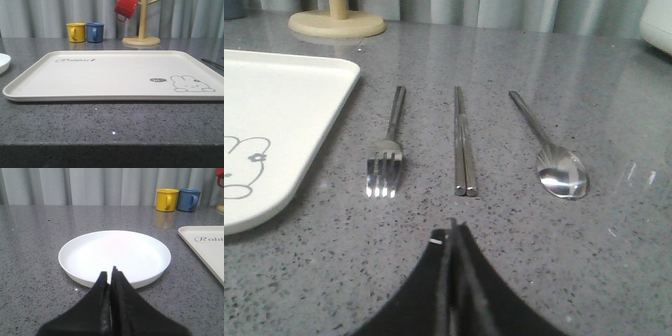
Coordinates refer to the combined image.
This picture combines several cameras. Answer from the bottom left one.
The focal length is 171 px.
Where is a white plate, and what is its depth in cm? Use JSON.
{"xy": [115, 253], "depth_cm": 32.0}
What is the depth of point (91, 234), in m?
0.367
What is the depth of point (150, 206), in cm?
68.9
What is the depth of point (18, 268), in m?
0.280
